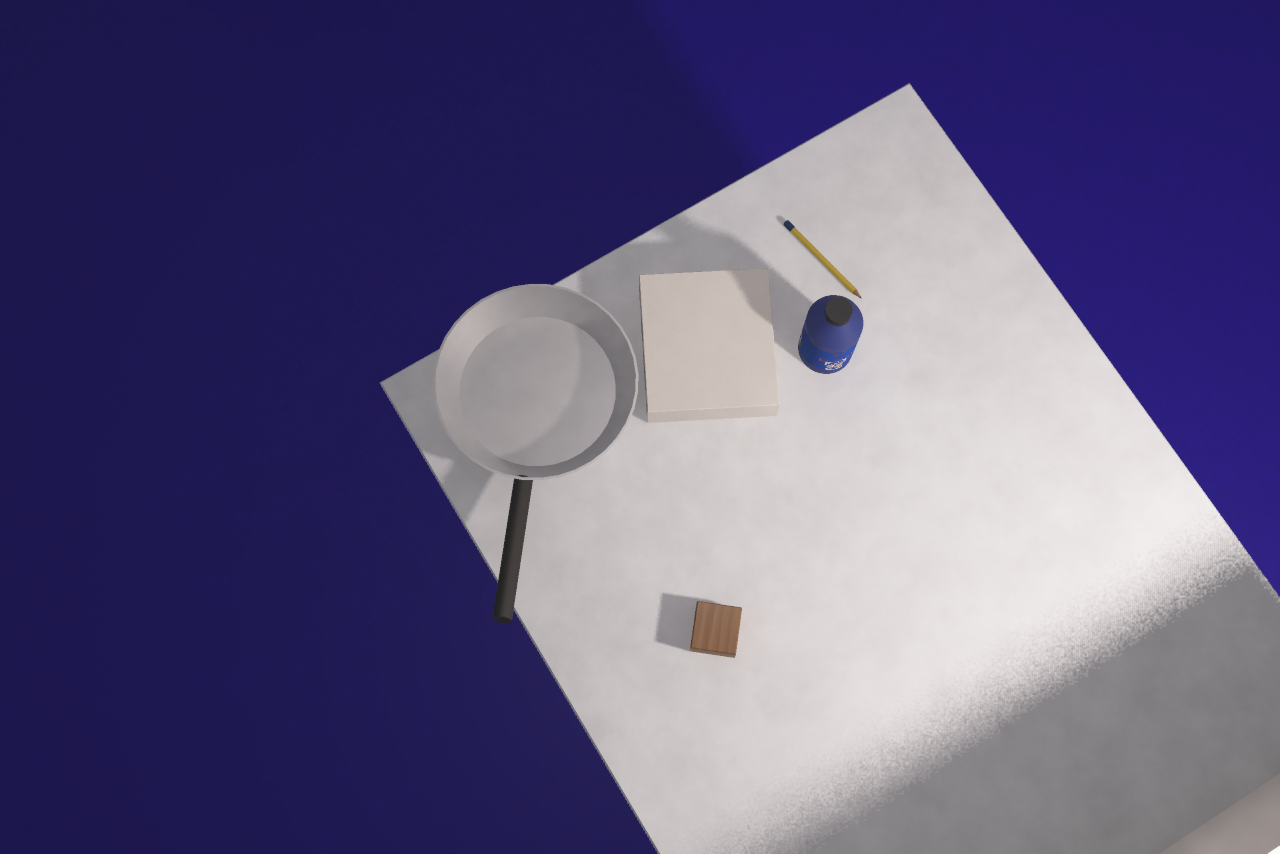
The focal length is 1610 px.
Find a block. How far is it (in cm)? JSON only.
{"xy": [716, 629], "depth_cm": 181.1}
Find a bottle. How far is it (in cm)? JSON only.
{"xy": [830, 334], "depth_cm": 182.0}
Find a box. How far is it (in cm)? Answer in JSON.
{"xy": [708, 345], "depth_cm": 188.1}
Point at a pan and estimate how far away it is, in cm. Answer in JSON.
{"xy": [533, 395], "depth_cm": 190.9}
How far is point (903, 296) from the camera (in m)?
1.948
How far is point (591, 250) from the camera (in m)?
2.745
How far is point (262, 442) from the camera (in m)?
2.652
